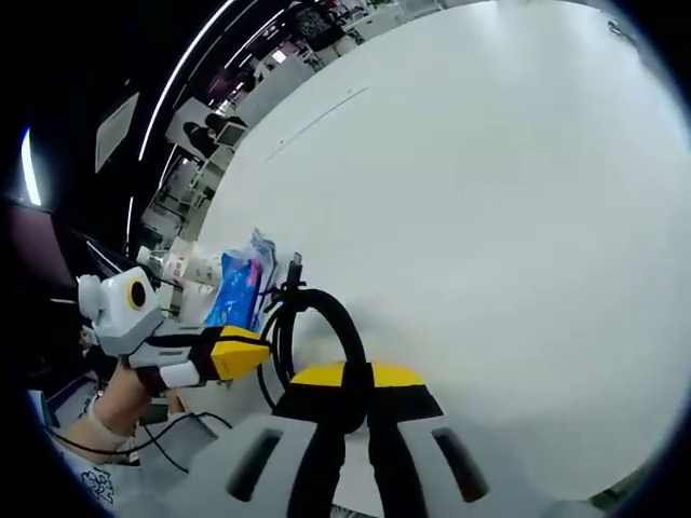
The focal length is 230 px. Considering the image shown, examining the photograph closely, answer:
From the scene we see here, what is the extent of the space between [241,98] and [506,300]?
386.4 centimetres

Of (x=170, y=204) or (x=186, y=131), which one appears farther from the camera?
(x=170, y=204)

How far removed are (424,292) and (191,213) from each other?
5.317m

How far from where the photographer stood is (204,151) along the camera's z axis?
253.9 cm

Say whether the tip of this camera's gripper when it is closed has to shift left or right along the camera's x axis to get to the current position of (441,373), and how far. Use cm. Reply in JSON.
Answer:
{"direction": "right", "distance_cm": 3.8}

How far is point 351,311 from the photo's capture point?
171 mm

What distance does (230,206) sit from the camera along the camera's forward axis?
1.681 feet

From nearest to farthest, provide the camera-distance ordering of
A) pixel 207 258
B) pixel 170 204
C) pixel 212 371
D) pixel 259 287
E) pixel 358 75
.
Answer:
pixel 212 371, pixel 259 287, pixel 207 258, pixel 358 75, pixel 170 204

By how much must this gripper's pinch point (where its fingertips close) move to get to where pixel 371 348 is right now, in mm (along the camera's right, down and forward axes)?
(0, 3, 21)

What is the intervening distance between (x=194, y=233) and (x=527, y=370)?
5058 millimetres

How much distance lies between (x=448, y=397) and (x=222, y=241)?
50.1 centimetres

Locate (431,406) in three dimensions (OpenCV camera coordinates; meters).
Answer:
(0.028, 0.054, 0.070)

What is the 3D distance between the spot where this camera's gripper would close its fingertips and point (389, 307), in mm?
38

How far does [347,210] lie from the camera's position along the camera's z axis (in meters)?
0.217

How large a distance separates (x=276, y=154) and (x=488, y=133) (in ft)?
1.390

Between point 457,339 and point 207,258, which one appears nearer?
point 457,339

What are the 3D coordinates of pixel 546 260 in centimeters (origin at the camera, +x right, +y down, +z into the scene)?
(11.1, -0.1, 9.8)

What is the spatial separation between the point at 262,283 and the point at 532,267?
0.255 meters

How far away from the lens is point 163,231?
369.4cm

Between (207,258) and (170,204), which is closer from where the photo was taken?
(207,258)

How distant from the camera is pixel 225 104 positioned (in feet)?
7.926

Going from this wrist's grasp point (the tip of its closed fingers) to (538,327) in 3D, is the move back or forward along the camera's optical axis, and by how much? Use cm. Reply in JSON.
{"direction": "back", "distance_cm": 3.7}

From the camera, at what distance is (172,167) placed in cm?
342.4

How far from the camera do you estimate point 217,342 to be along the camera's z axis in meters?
0.149

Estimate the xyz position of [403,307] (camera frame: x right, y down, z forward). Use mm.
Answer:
(31, 29, 147)

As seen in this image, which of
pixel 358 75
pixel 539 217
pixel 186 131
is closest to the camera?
pixel 539 217

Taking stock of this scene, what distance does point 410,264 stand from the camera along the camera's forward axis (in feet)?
0.509
